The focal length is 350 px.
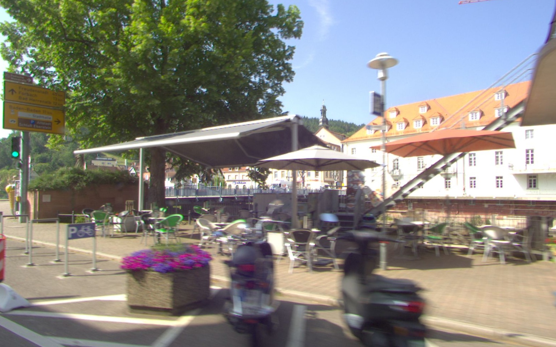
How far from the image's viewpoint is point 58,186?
601 inches

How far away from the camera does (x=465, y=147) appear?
28.5 feet

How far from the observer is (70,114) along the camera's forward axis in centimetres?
1876

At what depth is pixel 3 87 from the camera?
14.3m

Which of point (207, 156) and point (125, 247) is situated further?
point (207, 156)

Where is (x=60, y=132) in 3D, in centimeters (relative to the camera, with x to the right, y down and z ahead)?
(-971, -177, 1555)

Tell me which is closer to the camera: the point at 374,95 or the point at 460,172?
the point at 374,95

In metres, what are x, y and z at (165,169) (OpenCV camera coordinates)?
(-5.31, -0.16, 16.30)

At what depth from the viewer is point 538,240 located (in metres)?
8.15

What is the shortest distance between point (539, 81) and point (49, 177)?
18.0m

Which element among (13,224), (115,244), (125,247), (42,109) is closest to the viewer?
(125,247)

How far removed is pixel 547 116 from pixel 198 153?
11.3 metres

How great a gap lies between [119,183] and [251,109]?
8.17 m

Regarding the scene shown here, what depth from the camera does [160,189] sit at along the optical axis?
16070mm

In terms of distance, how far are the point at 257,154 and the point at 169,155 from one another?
6038 mm

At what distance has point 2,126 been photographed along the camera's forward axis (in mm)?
14019

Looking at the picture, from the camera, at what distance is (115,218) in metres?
12.4

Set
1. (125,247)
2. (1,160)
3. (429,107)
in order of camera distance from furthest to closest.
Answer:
1. (429,107)
2. (1,160)
3. (125,247)

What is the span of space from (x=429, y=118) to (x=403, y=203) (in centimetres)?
5592

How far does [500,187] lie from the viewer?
169ft

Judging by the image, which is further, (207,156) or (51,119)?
(51,119)

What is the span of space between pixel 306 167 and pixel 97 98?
35.7 feet

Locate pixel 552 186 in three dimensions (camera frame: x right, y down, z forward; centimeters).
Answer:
(3720, 170, 4690)
